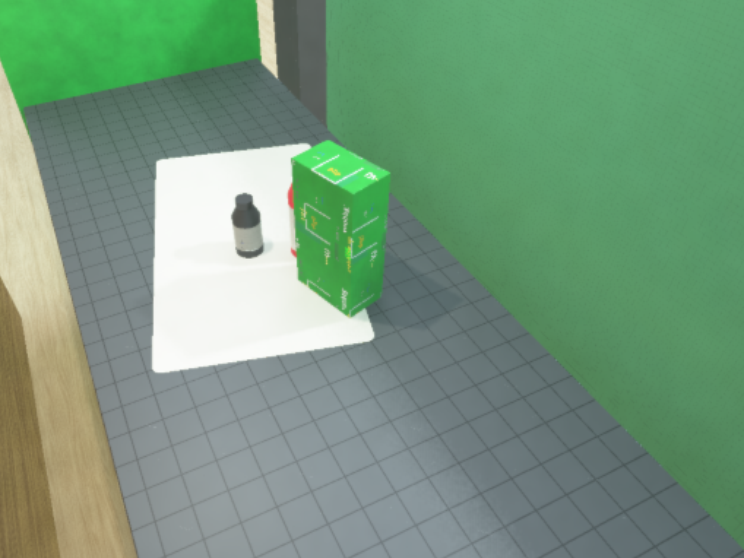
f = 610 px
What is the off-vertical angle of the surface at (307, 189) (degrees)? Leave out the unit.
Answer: 0
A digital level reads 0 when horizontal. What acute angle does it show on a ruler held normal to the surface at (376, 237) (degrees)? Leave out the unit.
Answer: 0
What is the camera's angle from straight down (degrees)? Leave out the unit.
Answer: 48
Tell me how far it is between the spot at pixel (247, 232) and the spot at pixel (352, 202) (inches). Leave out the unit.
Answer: 10.5
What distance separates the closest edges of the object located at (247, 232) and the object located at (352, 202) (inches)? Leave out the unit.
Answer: 3.6
